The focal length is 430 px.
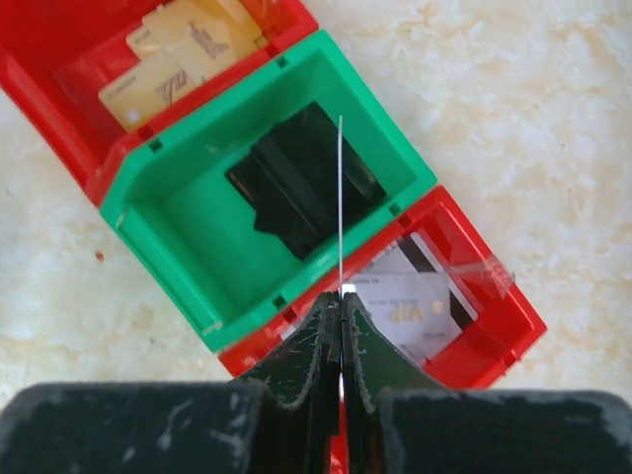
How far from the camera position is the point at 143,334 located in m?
0.317

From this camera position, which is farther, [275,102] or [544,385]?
[544,385]

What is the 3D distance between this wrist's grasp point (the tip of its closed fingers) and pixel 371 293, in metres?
0.178

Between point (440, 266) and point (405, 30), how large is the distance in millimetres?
201

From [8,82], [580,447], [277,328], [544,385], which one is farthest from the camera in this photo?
[544,385]

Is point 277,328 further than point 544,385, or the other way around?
point 544,385

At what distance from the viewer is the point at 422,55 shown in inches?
14.02

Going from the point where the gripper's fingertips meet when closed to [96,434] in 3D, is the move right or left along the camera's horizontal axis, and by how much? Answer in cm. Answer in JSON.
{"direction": "left", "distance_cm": 2.5}

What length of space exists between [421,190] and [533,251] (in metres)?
0.156

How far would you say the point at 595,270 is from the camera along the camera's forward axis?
1.172 feet

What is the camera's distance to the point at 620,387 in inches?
13.91

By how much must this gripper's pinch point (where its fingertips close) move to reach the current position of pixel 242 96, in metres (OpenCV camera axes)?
(-0.051, -0.104, 0.107)

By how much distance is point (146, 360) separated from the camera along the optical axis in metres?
0.316

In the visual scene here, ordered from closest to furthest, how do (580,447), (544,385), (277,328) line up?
(580,447), (277,328), (544,385)

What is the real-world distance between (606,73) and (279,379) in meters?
0.445

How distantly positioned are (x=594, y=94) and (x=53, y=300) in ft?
1.567

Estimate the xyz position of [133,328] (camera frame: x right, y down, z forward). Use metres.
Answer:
(-0.130, 0.066, 0.316)

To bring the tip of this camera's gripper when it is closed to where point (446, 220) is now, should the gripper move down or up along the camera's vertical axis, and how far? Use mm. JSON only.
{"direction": "up", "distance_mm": 32}

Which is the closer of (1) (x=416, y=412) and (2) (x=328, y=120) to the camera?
(1) (x=416, y=412)

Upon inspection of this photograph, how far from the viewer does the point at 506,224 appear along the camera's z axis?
35.2 centimetres

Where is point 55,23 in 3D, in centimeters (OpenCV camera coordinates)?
(-16.8, -13.9, 28.9)

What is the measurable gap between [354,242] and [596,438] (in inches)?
8.93

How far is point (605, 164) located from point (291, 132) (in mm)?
285

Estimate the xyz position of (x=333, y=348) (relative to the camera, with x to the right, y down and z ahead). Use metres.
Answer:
(0.004, 0.025, 0.097)

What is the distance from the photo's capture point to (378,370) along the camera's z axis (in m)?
0.079

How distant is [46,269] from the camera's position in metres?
0.314

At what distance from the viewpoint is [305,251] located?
0.322m
